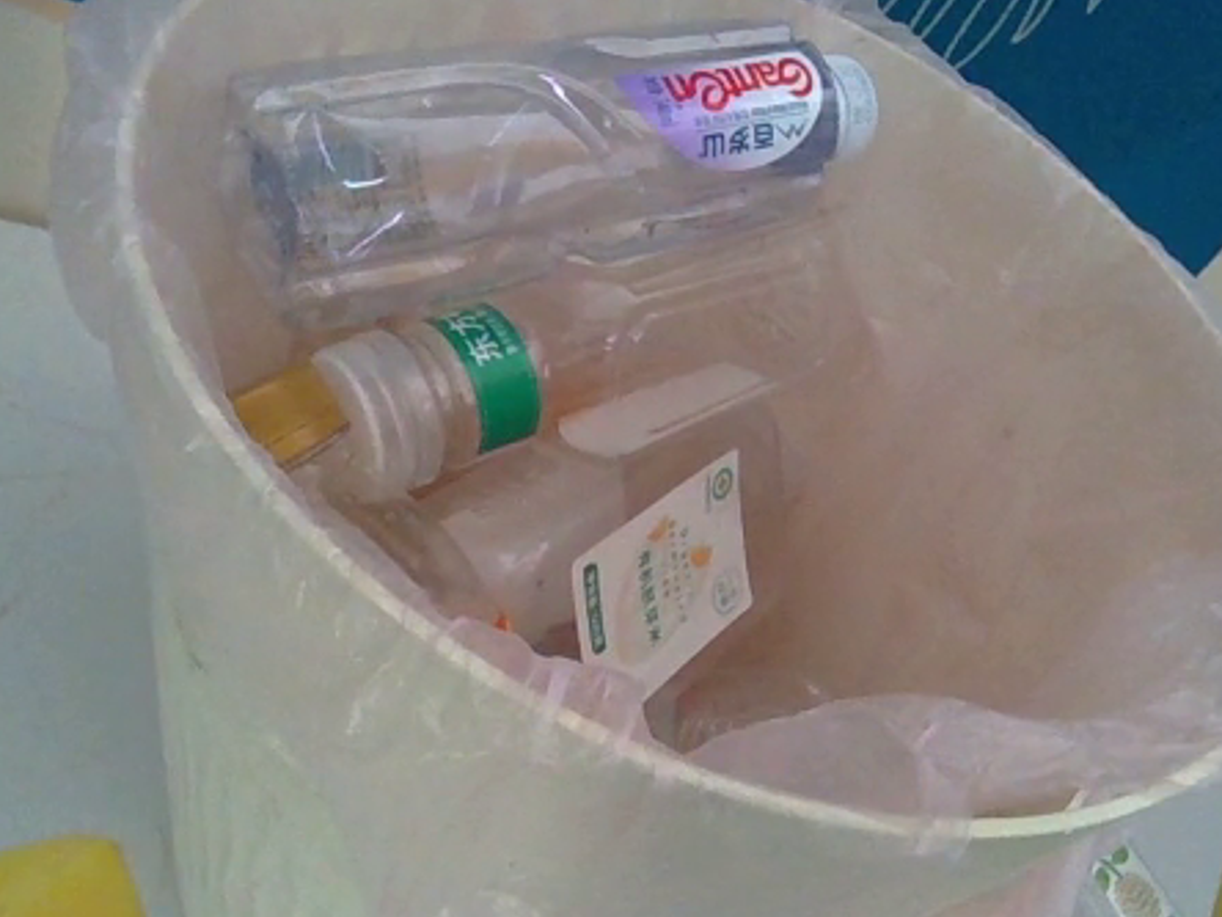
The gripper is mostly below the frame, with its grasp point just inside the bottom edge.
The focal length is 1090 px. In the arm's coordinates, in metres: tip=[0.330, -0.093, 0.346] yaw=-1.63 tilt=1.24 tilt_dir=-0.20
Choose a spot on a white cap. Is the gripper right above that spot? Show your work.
White cap: at (857, 100)
Spot straight below the gripper: below the picture
Gap right in the picture ≈ 0.071 m
Gap up in the picture ≈ 0.254 m
Picture right, in the arm's axes = (cos(yaw), sin(yaw)) = (cos(-1.63), sin(-1.63)) = (-0.059, -0.998)
Picture up, in the arm's axes = (-sin(yaw), cos(yaw)) = (0.998, -0.059)
Move = gap right × picture right + gap up × picture up = 0.071 × (-0.059, -0.998) + 0.254 × (0.998, -0.059) = (0.249, -0.086) m
Target = tip + move = (0.330, -0.093) + (0.249, -0.086) = (0.579, -0.179) m
Distance to move = √(0.249² + (-0.086)²) = 0.263 m
Lined up (within 0.02 m)? 0.263 ≥ 0.02, so no
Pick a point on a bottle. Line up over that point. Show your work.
Bottle: at (378, 163)
Spot straight below the gripper: below the picture
Gap right in the picture ≈ -0.048 m
Gap up in the picture ≈ 0.170 m
Picture right, in the arm's axes = (cos(yaw), sin(yaw)) = (cos(-1.63), sin(-1.63)) = (-0.059, -0.998)
Picture up, in the arm's axes = (-sin(yaw), cos(yaw)) = (0.998, -0.059)
Move = gap right × picture right + gap up × picture up = -0.048 × (-0.059, -0.998) + 0.170 × (0.998, -0.059) = (0.172, 0.038) m
Target = tip + move = (0.330, -0.093) + (0.172, 0.038) = (0.502, -0.055) m
Distance to move = √(0.172² + 0.038²) = 0.176 m
Lined up before moving (within 0.02 m)? 0.176 ≥ 0.02, so no
